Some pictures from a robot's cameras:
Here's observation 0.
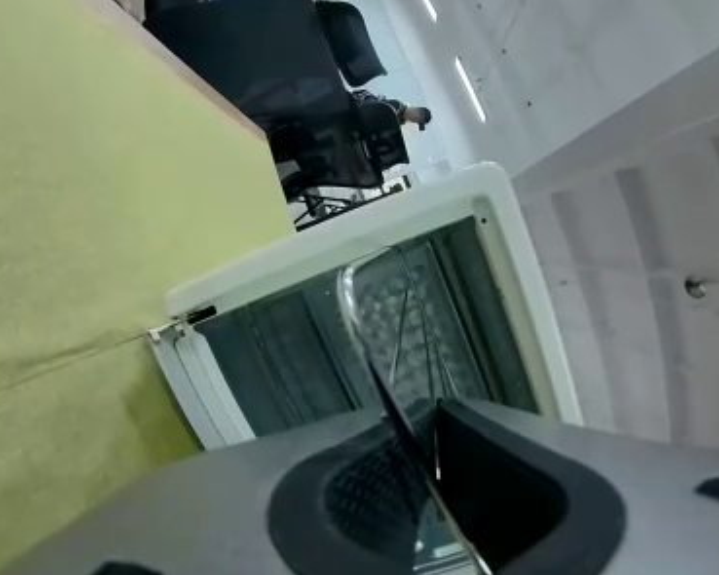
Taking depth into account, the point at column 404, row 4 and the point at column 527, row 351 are 724.2 centimeters apart.
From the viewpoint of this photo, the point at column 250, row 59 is 77.7 centimeters away.
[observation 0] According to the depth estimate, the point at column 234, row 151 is 45.9 centimeters from the camera.
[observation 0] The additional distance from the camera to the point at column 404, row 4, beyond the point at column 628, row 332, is 134.0 centimeters.
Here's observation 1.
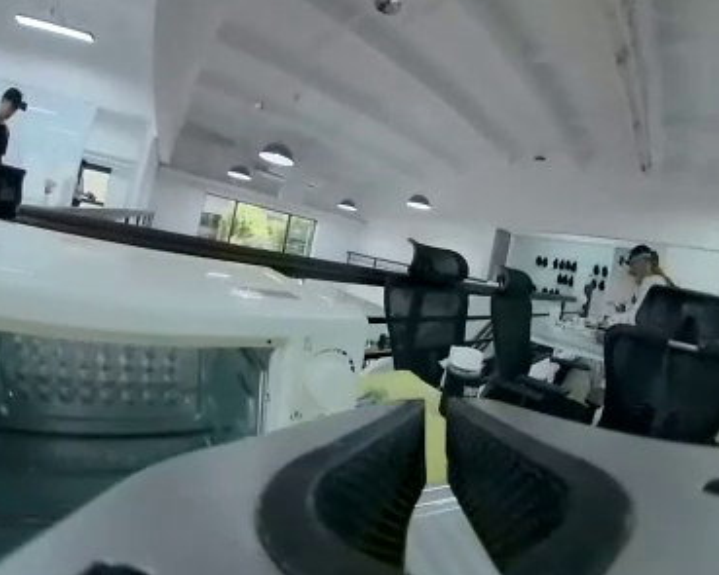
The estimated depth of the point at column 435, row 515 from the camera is 35.3 centimeters.
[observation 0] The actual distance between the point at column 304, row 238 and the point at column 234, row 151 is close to 37.6 centimeters.
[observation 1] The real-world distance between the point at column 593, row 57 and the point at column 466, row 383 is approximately 367.5 centimeters.
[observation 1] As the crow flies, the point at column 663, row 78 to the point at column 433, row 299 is 354.0 centimeters.
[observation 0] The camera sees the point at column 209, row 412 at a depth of 20.7 centimeters.
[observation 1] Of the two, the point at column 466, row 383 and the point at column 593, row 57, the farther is the point at column 593, row 57.
